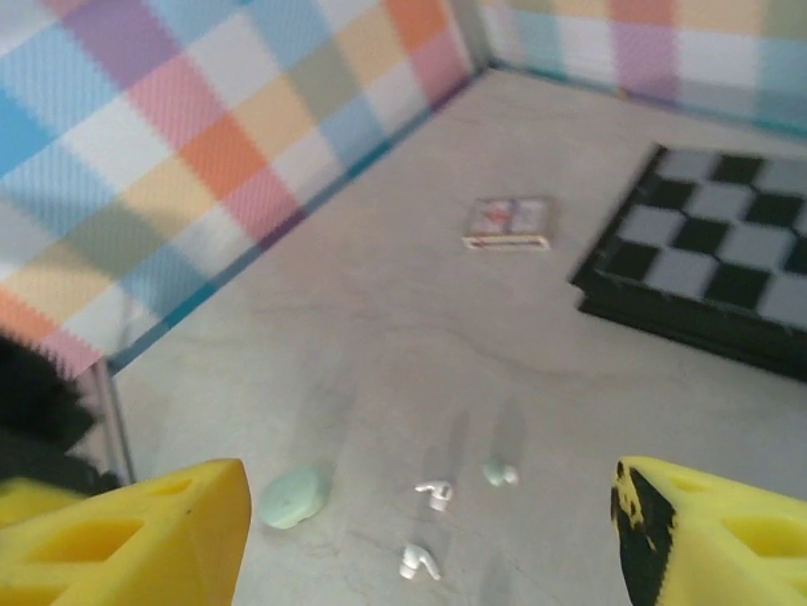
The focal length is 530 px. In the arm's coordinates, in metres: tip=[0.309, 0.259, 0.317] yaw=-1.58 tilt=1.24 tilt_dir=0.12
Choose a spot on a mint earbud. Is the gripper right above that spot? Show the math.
Mint earbud: at (500, 471)
Spot straight below the gripper: below the image
Error right in the image ≈ -0.049 m
Error up in the image ≈ 0.134 m
Image right, in the arm's axes = (cos(yaw), sin(yaw)) = (cos(-1.58), sin(-1.58)) = (-0.009, -1.000)
Image up, in the arm's axes = (-sin(yaw), cos(yaw)) = (1.000, -0.009)
Move = error right × image right + error up × image up = -0.049 × (-0.009, -1.000) + 0.134 × (1.000, -0.009) = (0.134, 0.048) m
New position = tip + move = (0.309, 0.259) + (0.134, 0.048) = (0.443, 0.307) m
Distance to move = √(0.134² + 0.048²) = 0.142 m
Lined up (within 0.02 m)? 0.142 ≥ 0.02, so no
